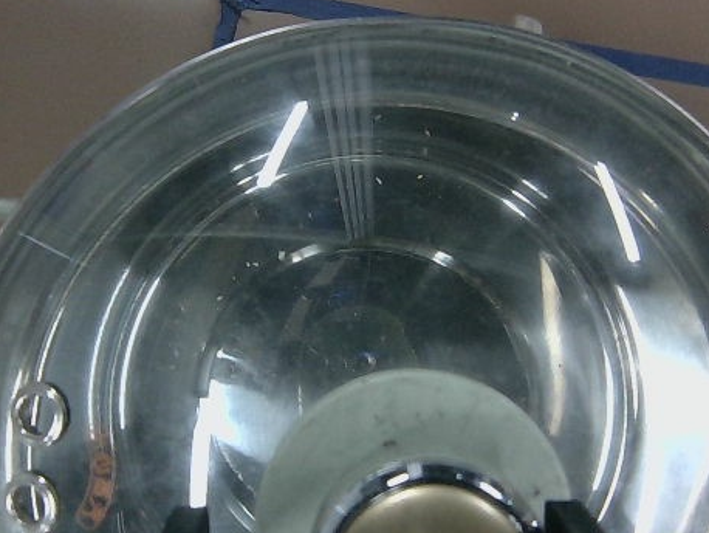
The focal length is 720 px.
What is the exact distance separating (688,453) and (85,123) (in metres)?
0.27

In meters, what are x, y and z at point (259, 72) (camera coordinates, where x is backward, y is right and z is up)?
(-0.188, -0.025, 0.051)

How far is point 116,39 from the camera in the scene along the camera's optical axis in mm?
315

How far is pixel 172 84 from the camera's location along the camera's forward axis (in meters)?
0.18

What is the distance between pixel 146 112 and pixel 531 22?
20.3 centimetres

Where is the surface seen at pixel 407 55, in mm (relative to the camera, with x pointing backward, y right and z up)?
(-189, 14, 55)

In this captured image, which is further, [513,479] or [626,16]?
[626,16]

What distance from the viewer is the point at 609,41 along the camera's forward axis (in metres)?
0.33

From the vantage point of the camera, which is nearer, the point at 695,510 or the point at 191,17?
the point at 695,510

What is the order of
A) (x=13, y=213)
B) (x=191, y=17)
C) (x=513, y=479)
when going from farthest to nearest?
1. (x=191, y=17)
2. (x=13, y=213)
3. (x=513, y=479)

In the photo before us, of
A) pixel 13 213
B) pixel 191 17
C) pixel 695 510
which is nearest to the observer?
pixel 13 213

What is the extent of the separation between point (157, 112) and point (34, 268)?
0.175 ft

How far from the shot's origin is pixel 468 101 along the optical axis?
0.648ft

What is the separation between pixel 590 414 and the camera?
25.7 centimetres

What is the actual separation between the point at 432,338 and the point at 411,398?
0.13 meters

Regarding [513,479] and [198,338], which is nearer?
[513,479]

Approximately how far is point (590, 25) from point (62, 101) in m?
0.24

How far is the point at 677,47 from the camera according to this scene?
0.33 meters

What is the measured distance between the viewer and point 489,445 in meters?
0.15

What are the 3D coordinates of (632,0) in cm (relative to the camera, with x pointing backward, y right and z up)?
(-32.6, 12.3, 11.8)

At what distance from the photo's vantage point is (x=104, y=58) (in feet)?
1.03

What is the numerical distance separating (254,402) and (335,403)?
134 mm

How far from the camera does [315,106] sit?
0.20 meters
